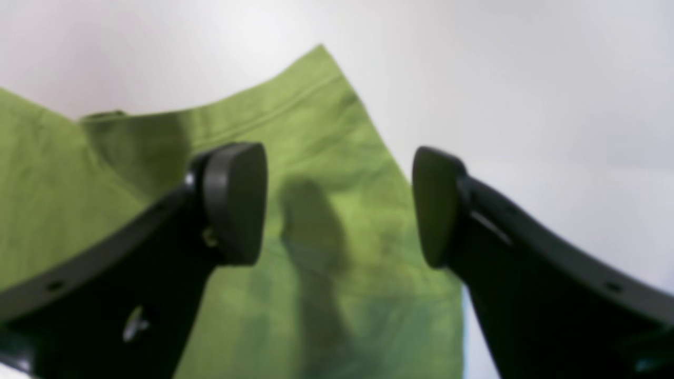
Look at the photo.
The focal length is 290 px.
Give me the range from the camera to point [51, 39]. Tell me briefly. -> Estimated at 0.159 m.
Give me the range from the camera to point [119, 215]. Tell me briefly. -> Estimated at 0.161 m.
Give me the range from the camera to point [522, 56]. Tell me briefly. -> Estimated at 0.127 m.
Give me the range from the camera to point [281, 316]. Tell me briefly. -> Estimated at 0.150 m.
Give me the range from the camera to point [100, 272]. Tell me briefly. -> Estimated at 0.050 m.
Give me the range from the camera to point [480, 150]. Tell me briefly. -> Estimated at 0.132 m.
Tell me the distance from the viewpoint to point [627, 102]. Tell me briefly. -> 0.122 m from the camera.
